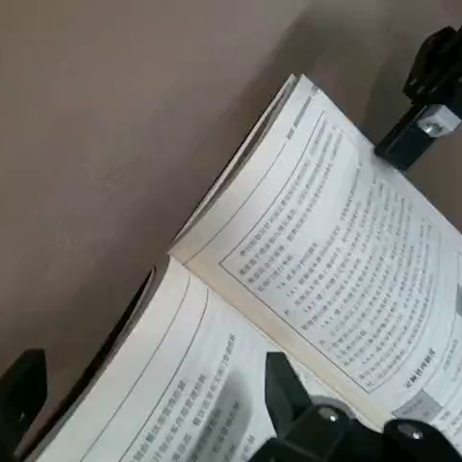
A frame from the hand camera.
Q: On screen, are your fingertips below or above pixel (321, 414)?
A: Above
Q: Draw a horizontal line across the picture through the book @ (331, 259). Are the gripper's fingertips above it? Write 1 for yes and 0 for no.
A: 0
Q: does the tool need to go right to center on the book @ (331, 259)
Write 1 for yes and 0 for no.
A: 1
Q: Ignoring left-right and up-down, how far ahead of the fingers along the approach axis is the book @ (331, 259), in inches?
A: About 2.0 in
